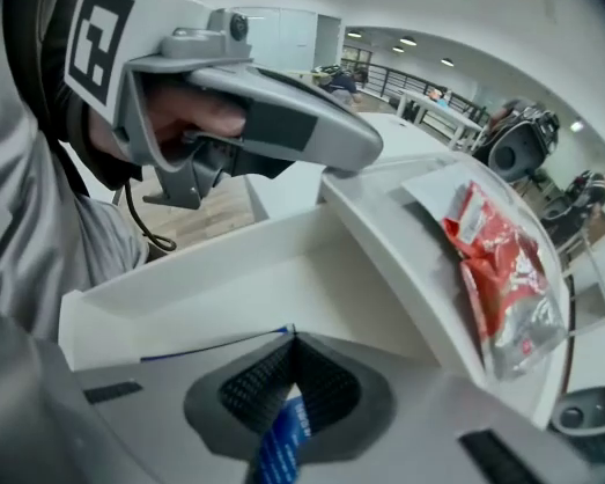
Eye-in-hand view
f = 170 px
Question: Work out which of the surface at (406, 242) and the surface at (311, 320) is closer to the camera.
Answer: surface at (406, 242)

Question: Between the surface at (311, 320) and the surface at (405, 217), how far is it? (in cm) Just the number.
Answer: 8.8

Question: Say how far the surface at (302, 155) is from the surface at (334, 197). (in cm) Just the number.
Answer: 3.6

